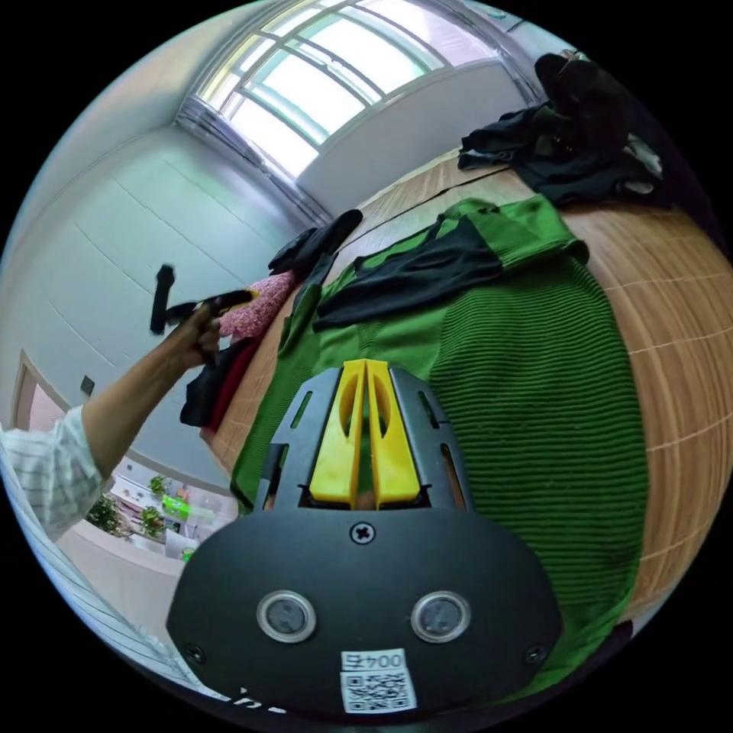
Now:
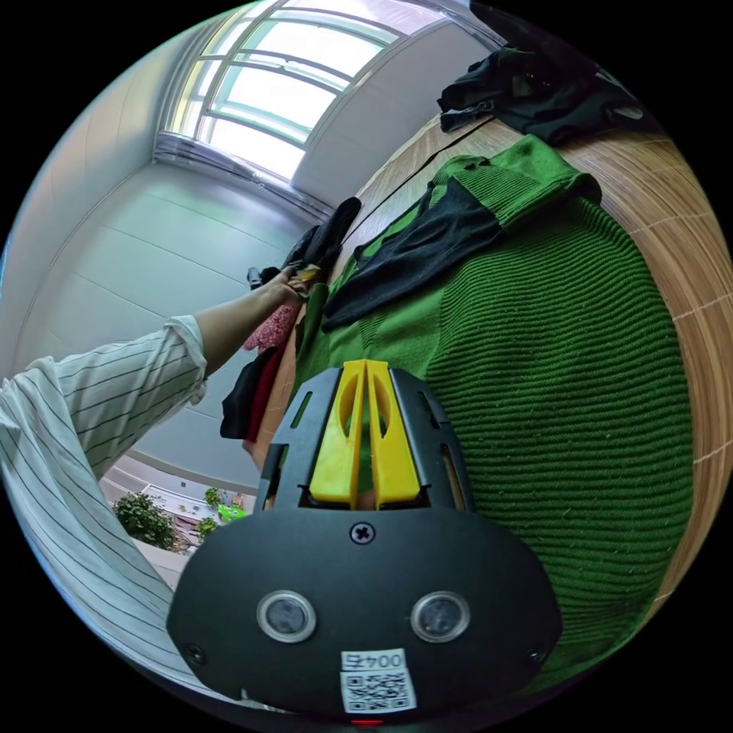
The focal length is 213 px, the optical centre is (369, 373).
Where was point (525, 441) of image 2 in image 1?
[513, 429]
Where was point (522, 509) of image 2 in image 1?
[512, 483]
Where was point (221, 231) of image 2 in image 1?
[216, 212]
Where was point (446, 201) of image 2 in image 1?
[455, 235]
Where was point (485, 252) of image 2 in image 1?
[486, 285]
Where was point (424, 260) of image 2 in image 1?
[429, 282]
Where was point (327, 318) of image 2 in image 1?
[320, 317]
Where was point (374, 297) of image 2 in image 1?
[375, 305]
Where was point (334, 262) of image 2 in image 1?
[329, 266]
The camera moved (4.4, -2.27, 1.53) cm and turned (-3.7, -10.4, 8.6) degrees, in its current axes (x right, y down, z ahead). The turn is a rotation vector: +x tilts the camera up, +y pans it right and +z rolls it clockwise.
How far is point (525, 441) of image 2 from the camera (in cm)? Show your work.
In image 1: (513, 429)
Lens distortion: too large to triangulate
Depth by eye ≈ 9.7 cm
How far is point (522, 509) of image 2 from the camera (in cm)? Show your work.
In image 1: (512, 483)
Lens distortion: too large to triangulate
Depth by eye ≈ 8.3 cm
